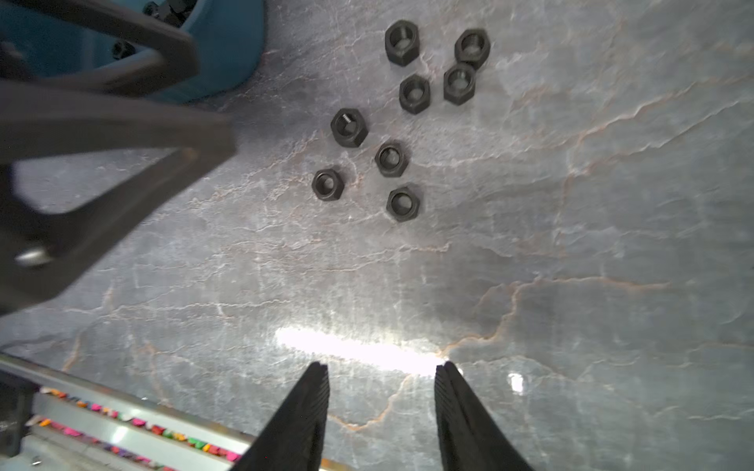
[request] Where's the small black hexagonal metal nut seen at x=328, y=185 relative to you, gripper frame, all three ways?
[reply] 3.9 cm to the left / 2.6 cm up / 13.2 cm forward
